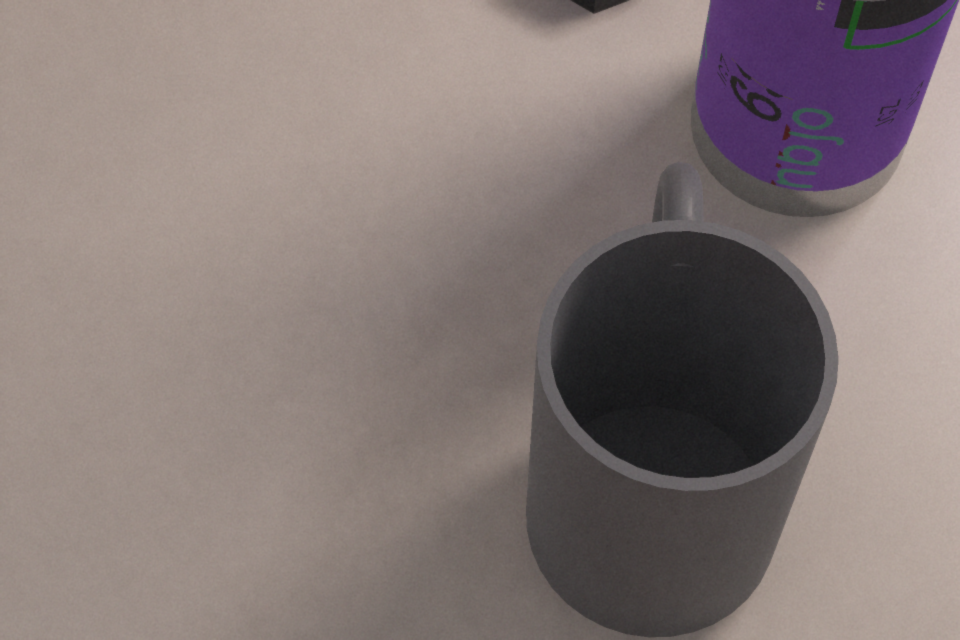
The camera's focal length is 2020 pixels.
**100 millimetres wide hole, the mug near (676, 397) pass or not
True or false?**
true

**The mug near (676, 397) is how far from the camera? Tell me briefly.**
It's 551 millimetres away.

